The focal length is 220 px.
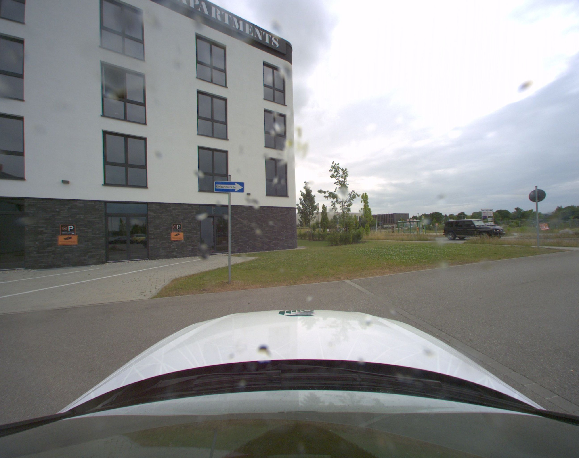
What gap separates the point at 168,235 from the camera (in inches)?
447

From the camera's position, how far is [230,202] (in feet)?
42.5

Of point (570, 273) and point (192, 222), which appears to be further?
point (192, 222)

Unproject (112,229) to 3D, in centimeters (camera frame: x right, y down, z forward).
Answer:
(-874, 8, 1045)

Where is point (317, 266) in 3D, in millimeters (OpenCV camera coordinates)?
(868, 1379, 7765)

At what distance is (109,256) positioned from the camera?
33.9 ft

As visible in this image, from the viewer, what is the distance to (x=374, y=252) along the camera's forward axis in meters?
10.8

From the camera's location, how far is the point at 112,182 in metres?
10.5

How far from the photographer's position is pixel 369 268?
24.1 ft

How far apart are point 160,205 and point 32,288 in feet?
19.9

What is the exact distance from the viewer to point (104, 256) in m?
10.0

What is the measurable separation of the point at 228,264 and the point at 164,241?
15.2 ft

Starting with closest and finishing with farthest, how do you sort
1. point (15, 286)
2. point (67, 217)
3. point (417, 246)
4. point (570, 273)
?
1. point (570, 273)
2. point (15, 286)
3. point (67, 217)
4. point (417, 246)

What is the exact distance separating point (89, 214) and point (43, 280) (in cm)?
395

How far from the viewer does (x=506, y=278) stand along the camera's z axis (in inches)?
218

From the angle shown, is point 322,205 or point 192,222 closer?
point 192,222

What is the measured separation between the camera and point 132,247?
10809 mm

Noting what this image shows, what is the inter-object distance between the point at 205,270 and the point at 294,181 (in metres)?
9.63

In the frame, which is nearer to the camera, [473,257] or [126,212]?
[473,257]

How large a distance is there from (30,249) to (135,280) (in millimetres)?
6362

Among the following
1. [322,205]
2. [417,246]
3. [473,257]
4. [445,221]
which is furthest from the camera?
[322,205]

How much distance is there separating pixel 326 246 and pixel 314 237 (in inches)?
395

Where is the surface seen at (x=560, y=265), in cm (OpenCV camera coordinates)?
(809, 113, 657)
